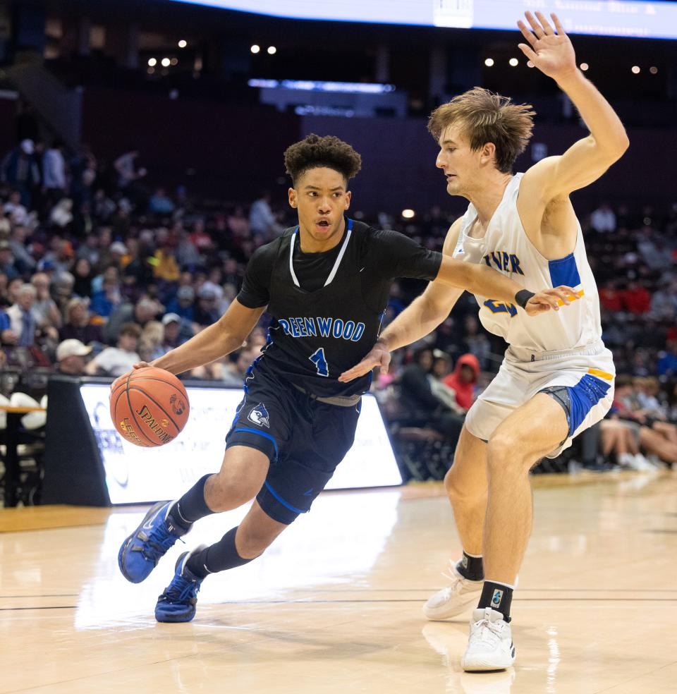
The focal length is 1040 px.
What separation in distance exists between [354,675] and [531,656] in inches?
28.4

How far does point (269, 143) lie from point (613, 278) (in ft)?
27.4

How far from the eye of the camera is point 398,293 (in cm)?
1905

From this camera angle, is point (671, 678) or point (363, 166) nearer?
point (671, 678)

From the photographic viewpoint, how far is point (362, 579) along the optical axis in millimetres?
5324

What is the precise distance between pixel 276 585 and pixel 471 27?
20700 millimetres

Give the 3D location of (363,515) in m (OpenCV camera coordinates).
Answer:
(0.20, 1.32, 8.21)

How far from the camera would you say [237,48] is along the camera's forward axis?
83.7 feet

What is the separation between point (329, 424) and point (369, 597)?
3.66 feet

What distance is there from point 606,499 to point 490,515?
22.0ft

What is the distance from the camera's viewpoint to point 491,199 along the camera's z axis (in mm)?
4078

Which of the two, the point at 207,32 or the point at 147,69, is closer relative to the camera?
the point at 207,32

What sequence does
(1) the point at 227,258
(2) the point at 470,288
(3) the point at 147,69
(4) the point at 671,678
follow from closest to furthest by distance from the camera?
1. (4) the point at 671,678
2. (2) the point at 470,288
3. (1) the point at 227,258
4. (3) the point at 147,69

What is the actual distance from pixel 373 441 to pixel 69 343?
316 centimetres

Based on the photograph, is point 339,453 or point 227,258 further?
point 227,258

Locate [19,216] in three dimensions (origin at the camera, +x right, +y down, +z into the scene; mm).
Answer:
(-4511, -1849, 14742)

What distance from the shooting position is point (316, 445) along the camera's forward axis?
4.09 meters

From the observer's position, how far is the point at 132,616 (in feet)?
13.8

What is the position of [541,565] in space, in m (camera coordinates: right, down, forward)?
(1.15, 1.24, 5.91)

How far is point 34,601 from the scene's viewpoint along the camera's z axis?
445 cm

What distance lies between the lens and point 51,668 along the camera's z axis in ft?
10.8

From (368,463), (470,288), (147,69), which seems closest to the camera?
(470,288)

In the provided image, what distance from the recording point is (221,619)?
4207mm
